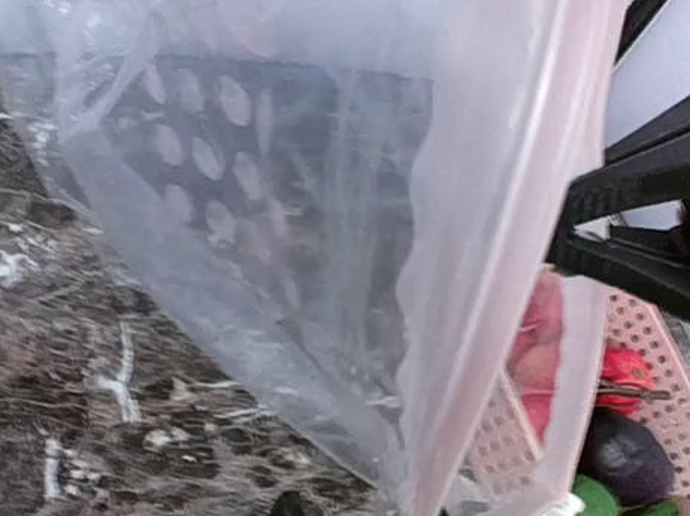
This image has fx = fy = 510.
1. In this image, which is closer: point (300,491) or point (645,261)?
Point (645,261).
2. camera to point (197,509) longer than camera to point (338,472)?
No.
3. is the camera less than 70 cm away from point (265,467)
Yes.
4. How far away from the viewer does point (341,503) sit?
30.9 cm.
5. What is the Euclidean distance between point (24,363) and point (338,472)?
21.7 cm.
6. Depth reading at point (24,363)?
28.1 cm.
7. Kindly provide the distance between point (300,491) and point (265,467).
2.8 cm.
